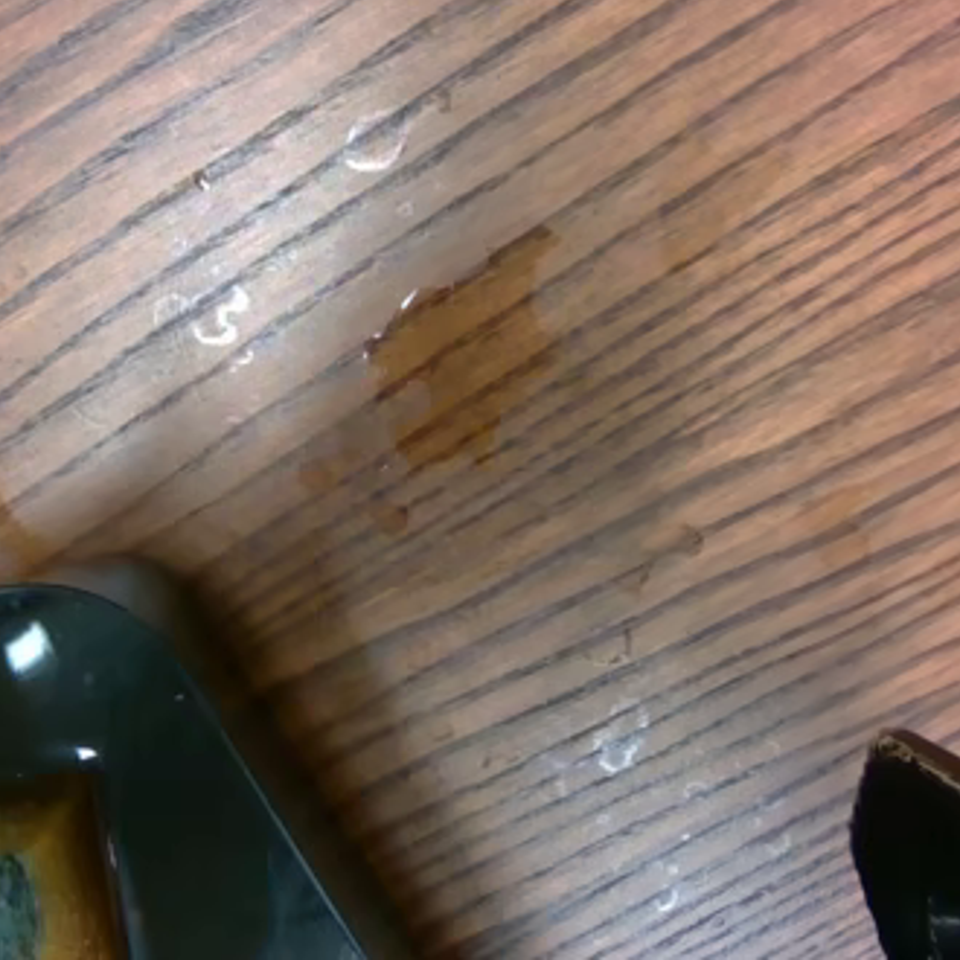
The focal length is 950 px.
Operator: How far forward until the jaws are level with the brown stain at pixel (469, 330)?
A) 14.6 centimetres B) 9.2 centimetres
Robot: B) 9.2 centimetres
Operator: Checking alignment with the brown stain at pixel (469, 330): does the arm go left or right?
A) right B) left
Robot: A) right
